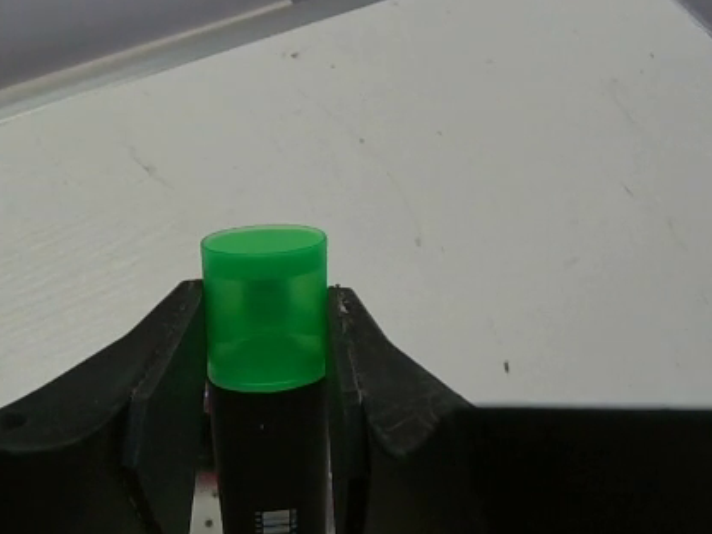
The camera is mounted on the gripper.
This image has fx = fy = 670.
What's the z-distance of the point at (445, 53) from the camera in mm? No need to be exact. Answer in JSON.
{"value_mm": 474}

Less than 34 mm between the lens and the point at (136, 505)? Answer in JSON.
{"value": false}

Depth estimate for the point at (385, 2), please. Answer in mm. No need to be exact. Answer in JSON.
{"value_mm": 484}

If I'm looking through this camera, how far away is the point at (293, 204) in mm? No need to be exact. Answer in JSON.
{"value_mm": 395}

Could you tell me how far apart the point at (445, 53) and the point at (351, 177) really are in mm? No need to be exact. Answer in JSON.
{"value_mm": 131}

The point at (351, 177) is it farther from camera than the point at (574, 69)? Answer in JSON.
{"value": false}

